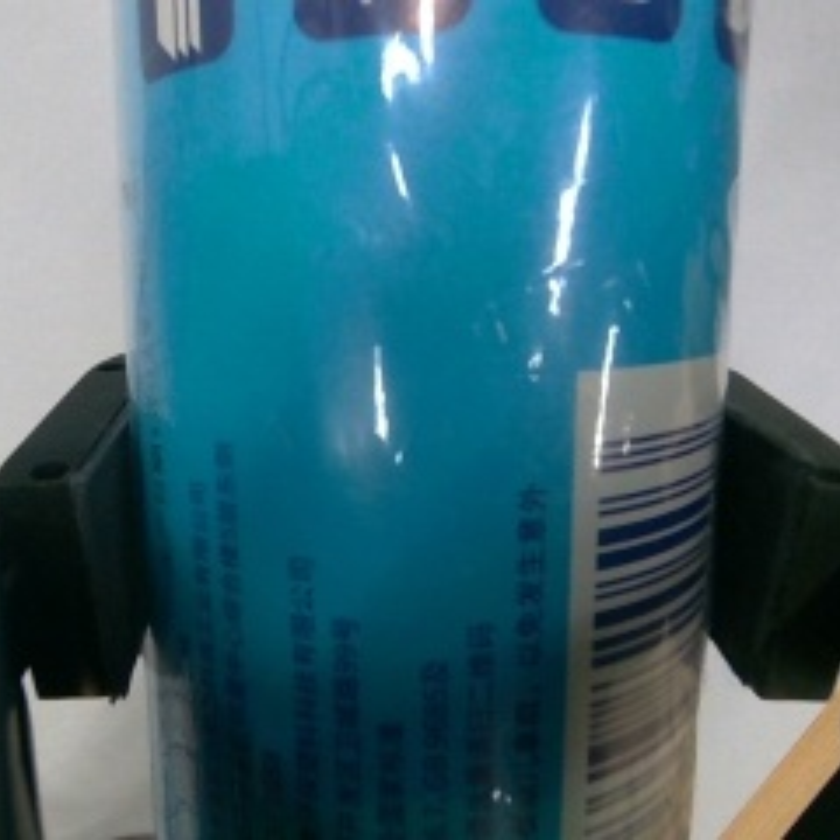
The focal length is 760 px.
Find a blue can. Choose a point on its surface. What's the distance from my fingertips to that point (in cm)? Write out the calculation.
Where the fingertips would meet: pixel (390, 387), depth ≈ 10.8 cm
Blue can: pixel (432, 169), depth ≈ 5.9 cm
Ahead = object depth - fingertip depth = 5.9 - 10.8 = -4.9 cm
Right of the fingertips ≈ 0.1 cm
Down from the fingertips ≈ -1.5 cm
Straight-line distance = √(ahead² + right² + down²) = √((-4.9)² + 0.1² + (-1.5)²) = 5.1 cm
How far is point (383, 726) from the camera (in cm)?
6.8
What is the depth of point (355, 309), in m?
0.062
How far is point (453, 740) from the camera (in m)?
0.068
